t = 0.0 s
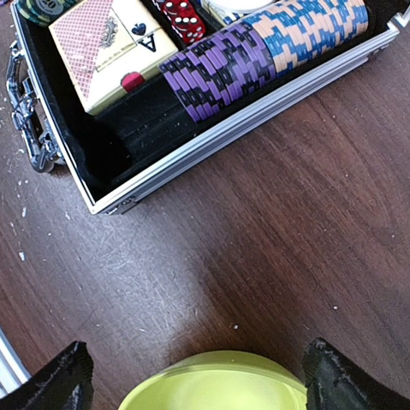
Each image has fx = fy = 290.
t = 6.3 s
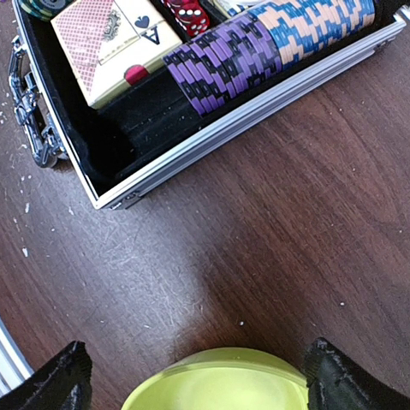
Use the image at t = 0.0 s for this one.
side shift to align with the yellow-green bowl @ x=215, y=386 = right by 12 millimeters
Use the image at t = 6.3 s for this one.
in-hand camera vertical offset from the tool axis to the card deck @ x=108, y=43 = up by 114 millimeters
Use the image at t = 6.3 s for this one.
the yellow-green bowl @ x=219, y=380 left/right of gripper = right
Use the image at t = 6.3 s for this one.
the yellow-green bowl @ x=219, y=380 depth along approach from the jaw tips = 35 millimeters
